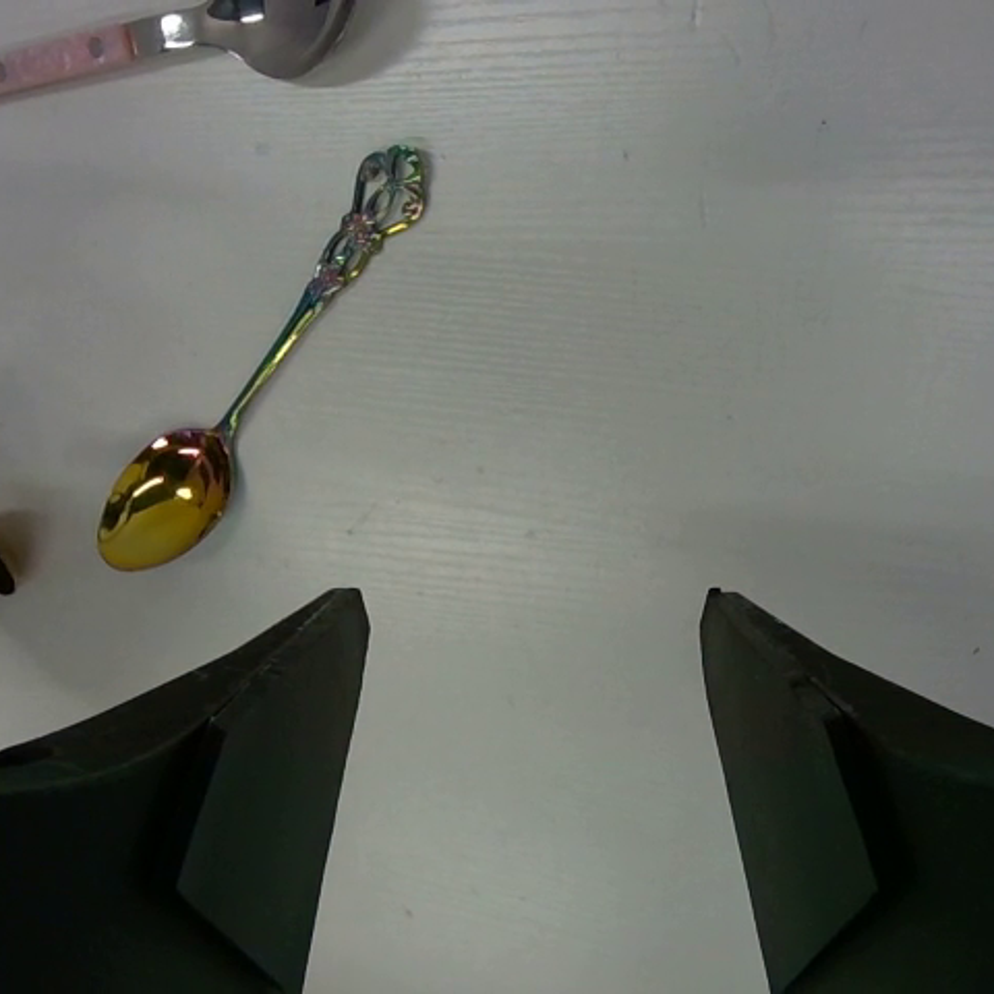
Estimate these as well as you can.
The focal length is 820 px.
If you pan a magnifier upward starting at the photo's bottom edge, which of the pink-handled spoon seen at (280, 40) or the gold spoon seen at (170, 498) does it pass over first? the gold spoon
If the pink-handled spoon seen at (280, 40) were moved farther out on its current side of the gripper, which way would it go in the image, right or left? left
